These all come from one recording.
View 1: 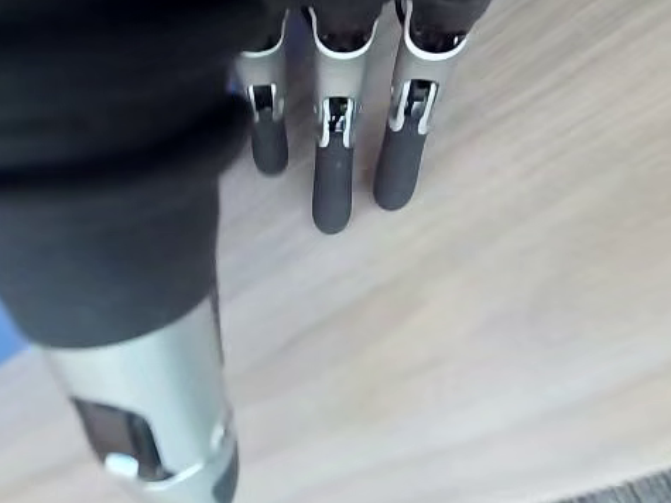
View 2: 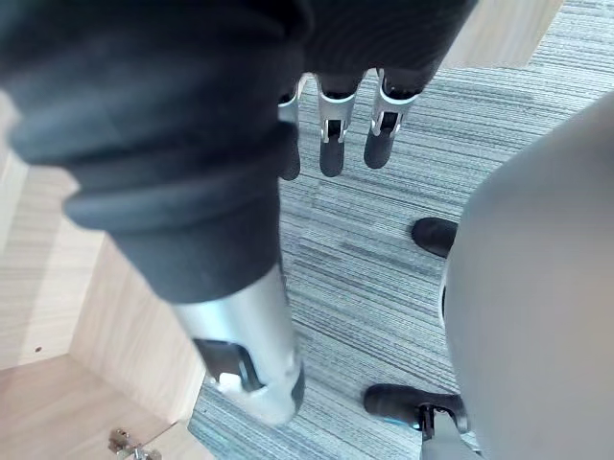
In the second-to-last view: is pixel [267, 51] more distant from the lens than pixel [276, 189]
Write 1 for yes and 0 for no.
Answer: 0
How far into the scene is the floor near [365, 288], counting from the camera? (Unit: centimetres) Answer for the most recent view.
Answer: 59.4
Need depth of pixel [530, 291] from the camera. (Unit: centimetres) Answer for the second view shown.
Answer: 12.4
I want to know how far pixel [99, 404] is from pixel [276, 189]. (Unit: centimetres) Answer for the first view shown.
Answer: 14.4
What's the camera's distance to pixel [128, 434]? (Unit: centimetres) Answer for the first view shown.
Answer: 6.0
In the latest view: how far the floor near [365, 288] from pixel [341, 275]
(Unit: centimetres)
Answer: 5.6
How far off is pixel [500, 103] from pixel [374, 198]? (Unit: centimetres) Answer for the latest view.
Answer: 29.0
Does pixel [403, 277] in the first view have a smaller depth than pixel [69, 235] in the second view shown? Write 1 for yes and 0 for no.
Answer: 1
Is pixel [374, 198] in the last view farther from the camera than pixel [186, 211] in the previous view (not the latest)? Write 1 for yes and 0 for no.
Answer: 1
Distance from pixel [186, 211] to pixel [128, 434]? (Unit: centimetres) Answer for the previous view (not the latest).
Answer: 3.7
